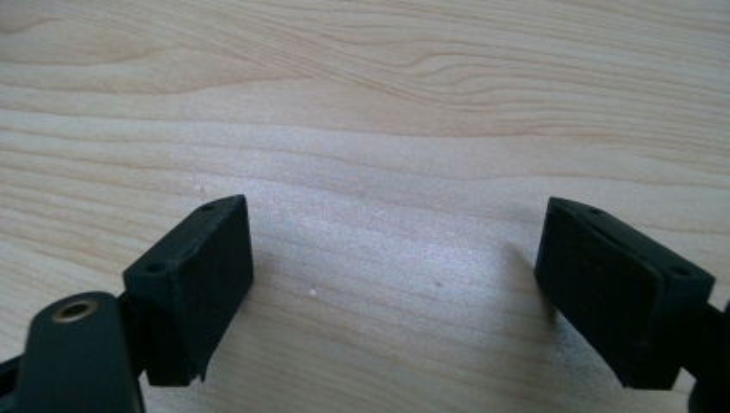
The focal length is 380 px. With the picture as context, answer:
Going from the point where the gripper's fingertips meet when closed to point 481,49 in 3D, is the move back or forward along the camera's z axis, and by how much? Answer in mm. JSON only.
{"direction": "forward", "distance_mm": 30}

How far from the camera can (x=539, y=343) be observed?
0.306 feet

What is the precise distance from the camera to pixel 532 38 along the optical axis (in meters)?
0.145

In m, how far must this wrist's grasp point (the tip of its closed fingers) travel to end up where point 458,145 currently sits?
0.035

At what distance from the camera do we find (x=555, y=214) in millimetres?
83

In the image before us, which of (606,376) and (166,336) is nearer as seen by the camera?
(166,336)

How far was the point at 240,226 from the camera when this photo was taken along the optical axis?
0.082 m

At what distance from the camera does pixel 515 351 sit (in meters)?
0.092

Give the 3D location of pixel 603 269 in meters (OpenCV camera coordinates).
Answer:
(0.045, 0.012, 0.070)

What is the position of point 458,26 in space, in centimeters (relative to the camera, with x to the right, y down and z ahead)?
(3.8, -7.1, 14.8)

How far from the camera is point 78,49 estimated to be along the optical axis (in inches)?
5.55

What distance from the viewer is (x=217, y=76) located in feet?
0.442

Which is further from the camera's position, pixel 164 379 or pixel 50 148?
pixel 50 148

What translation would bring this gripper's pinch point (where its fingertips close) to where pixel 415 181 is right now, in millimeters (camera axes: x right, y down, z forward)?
(7, -14, 2)

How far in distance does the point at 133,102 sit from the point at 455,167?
0.112m

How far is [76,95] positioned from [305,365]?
12.3cm

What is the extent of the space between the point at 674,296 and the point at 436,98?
3.60 inches

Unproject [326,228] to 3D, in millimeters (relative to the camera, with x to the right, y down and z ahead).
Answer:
(-11, 6, 107)

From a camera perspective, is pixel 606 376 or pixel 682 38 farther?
pixel 682 38

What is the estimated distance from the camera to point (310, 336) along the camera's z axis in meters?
0.094

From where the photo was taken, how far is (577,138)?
0.403 ft

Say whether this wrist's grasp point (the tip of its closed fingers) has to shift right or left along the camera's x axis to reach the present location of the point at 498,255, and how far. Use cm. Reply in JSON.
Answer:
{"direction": "right", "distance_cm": 2.8}

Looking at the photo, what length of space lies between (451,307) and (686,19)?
0.158m

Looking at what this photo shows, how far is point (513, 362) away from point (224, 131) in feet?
0.357

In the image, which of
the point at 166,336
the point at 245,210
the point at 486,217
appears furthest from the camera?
the point at 486,217

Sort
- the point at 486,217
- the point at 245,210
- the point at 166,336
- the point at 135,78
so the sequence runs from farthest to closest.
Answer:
the point at 135,78 → the point at 486,217 → the point at 245,210 → the point at 166,336

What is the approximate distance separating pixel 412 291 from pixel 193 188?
7.2 cm
